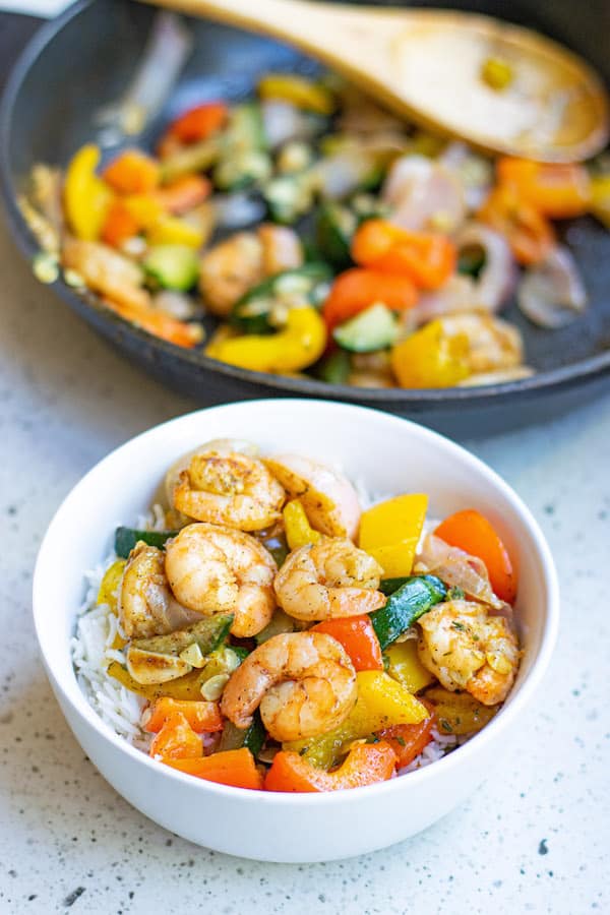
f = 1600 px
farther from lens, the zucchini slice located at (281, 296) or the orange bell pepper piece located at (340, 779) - the zucchini slice
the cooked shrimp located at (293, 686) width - 3.9 centimeters
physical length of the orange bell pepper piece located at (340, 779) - 3.7 centimeters
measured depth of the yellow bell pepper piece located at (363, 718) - 46.3 centimeters
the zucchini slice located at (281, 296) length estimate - 4.5 centimeters
